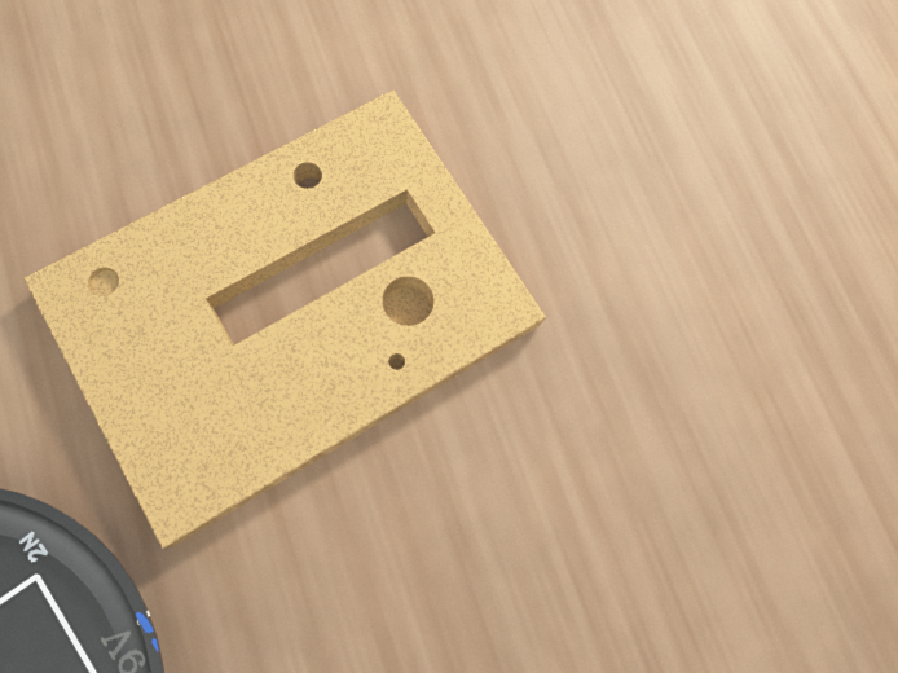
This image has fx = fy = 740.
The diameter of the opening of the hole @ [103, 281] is 0.011 meters.
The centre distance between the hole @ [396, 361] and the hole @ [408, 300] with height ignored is 0.024 meters.
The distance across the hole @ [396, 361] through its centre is 0.006 meters.
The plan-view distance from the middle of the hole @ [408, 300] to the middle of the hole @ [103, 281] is 0.113 meters.
